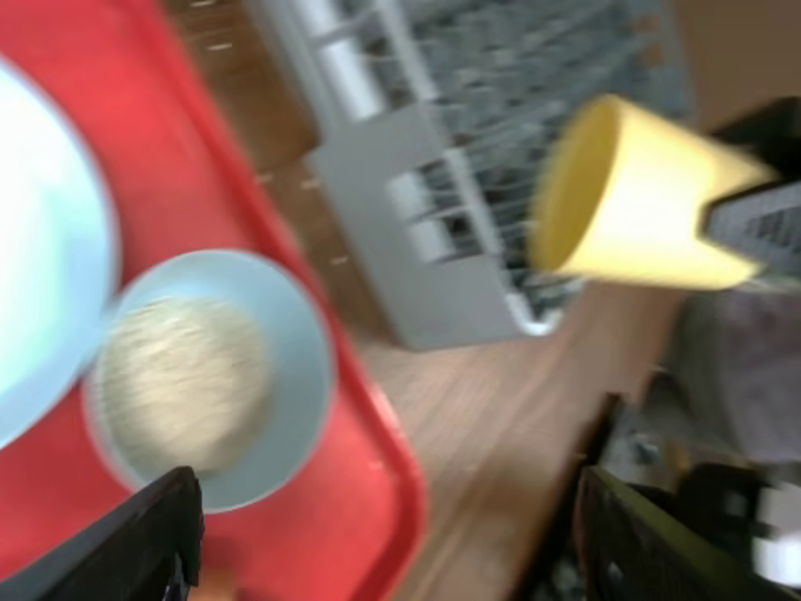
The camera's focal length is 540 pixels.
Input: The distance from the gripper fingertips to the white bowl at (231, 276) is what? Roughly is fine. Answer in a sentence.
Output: The gap from the gripper tips to the white bowl at (231, 276) is around 21cm.
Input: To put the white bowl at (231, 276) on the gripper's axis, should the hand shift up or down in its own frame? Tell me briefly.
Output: Shift down.
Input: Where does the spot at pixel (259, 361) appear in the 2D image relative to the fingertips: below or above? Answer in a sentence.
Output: The spot at pixel (259, 361) appears above the fingertips in the 2D image.
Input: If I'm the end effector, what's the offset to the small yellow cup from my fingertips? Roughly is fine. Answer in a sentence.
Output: Relative to the jaws and in their own frame, the small yellow cup is 9cm right, 3cm up and 13cm forward.
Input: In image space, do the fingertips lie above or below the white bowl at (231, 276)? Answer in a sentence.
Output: In the photo, the fingertips are below the white bowl at (231, 276).
